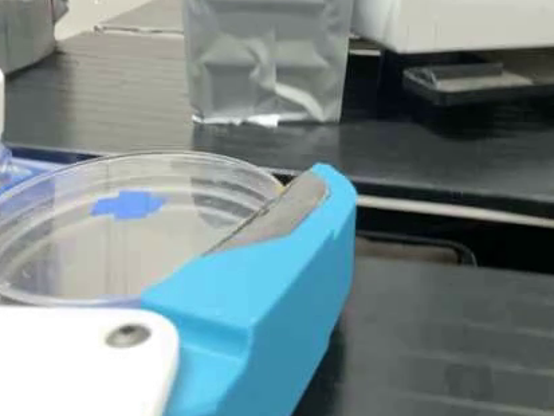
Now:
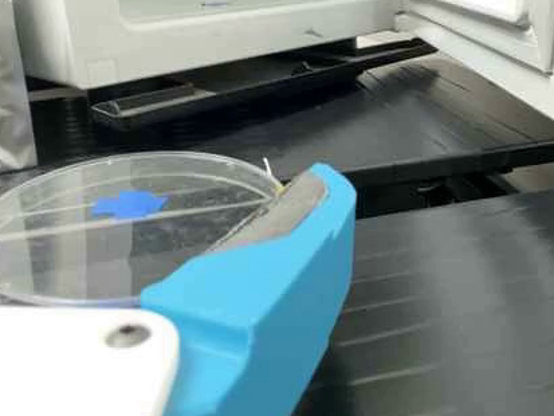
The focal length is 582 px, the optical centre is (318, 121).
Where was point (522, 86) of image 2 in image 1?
out of view
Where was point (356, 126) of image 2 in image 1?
out of view
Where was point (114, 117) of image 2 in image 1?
[428, 86]
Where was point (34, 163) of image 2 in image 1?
[336, 118]
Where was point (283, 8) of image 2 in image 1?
out of view
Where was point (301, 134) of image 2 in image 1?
out of view
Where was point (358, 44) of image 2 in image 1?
out of view
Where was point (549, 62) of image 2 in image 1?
out of view
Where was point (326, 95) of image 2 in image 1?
out of view
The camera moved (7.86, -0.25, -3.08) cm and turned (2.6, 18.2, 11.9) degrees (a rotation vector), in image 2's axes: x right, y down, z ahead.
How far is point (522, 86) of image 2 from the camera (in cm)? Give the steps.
In image 1: out of view, so can't triangulate
Estimated depth ≈ 29.6 cm
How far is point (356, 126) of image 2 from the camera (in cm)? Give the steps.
In image 1: out of view, so can't triangulate
Estimated depth ≈ 39.4 cm
